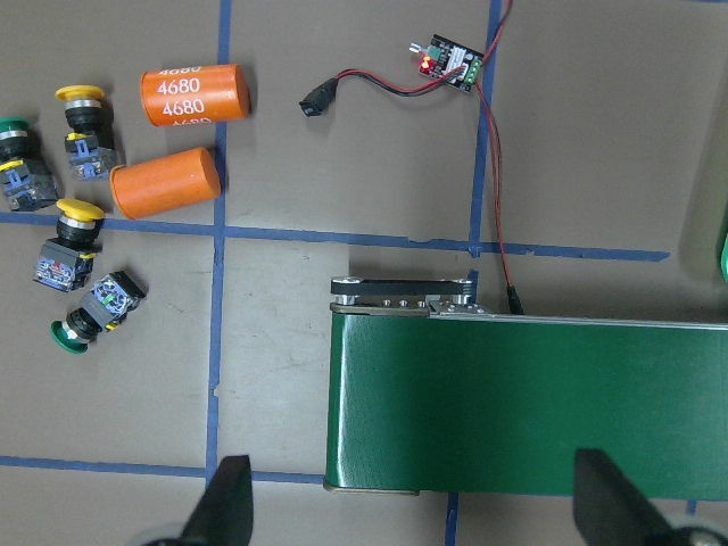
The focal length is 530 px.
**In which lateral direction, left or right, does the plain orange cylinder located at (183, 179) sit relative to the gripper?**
Left

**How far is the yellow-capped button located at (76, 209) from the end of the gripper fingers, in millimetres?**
About 420 millimetres

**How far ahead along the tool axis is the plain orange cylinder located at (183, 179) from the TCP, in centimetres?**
About 30.3 centimetres

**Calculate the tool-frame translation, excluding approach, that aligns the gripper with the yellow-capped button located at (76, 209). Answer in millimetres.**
Left: 270 millimetres, then up: 80 millimetres

